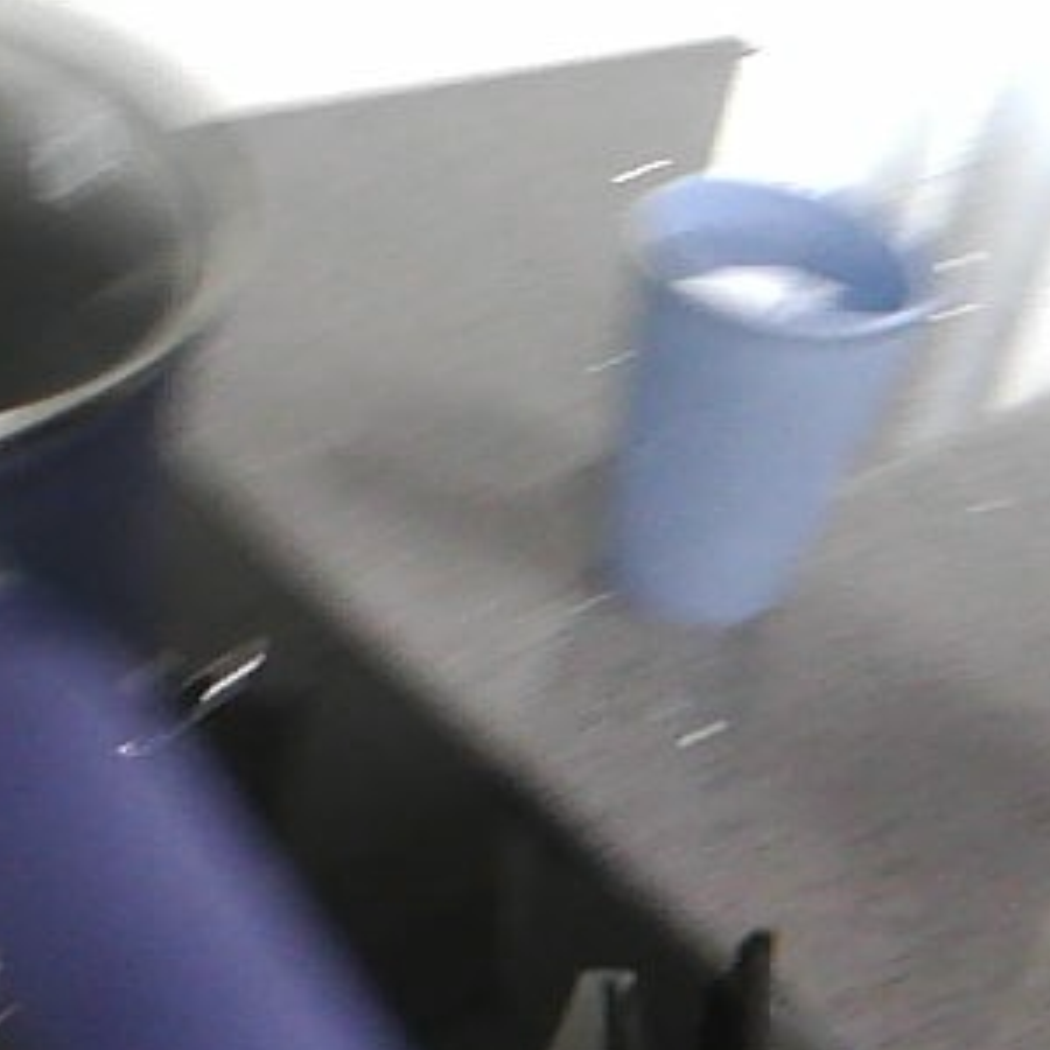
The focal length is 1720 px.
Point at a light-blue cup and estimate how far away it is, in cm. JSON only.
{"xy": [750, 407], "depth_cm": 44.3}
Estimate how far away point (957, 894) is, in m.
0.446
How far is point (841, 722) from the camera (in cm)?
48.9
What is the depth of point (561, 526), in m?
0.534
